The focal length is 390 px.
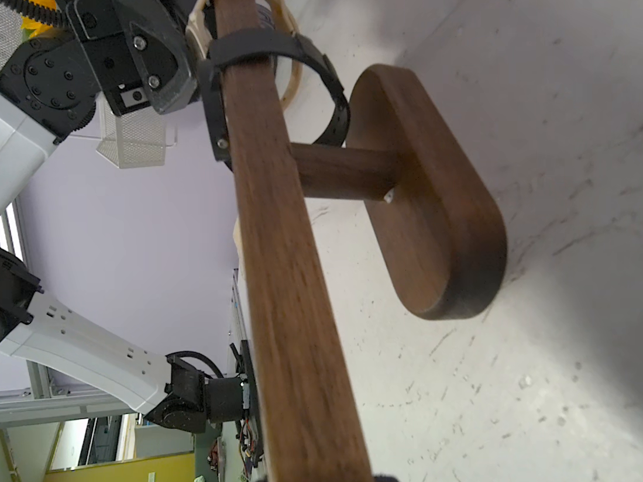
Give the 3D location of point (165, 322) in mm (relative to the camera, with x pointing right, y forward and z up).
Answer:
(-345, 860, -169)

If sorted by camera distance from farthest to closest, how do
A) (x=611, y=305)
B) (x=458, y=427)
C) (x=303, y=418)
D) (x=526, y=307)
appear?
1. (x=458, y=427)
2. (x=526, y=307)
3. (x=611, y=305)
4. (x=303, y=418)

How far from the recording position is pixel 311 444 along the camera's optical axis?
74mm

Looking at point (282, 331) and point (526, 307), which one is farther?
point (526, 307)

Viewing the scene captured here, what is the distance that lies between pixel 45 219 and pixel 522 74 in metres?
0.811

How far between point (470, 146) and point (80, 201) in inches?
29.49

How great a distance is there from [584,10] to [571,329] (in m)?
0.081

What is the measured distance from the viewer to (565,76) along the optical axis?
11.6cm

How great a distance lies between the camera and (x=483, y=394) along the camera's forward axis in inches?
5.50

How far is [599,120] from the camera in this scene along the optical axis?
0.347 ft

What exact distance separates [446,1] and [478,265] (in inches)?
4.24

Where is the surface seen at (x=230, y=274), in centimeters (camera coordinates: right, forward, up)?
(-19.8, 85.2, -7.1)

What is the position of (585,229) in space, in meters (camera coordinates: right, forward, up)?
(0.072, 0.107, 0.003)

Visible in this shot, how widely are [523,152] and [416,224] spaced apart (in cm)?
4.1

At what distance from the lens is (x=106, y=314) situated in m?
0.818

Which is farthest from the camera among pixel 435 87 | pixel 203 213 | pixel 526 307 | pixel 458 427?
pixel 203 213

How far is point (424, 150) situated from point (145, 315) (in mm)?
827

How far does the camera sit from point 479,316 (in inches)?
5.65

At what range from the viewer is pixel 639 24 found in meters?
0.098

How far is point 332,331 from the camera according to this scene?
0.090 m

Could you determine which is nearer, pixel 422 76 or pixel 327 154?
pixel 327 154

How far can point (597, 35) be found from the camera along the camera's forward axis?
0.108 meters

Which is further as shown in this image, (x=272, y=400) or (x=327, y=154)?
(x=327, y=154)
